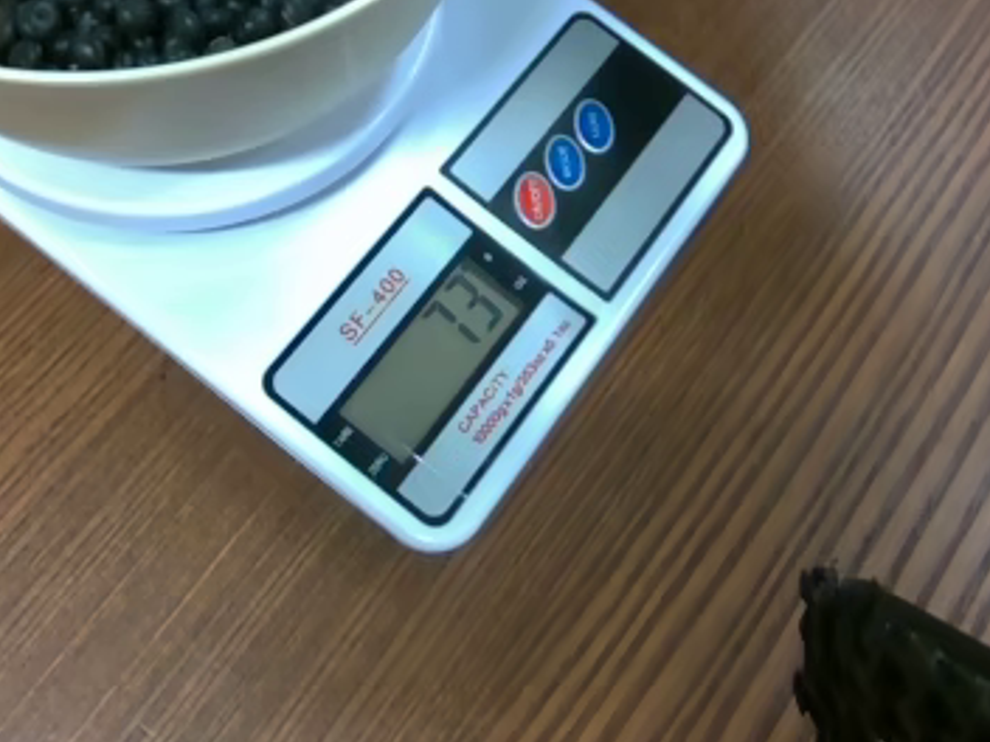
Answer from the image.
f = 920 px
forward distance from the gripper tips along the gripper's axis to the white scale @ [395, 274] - 14 cm
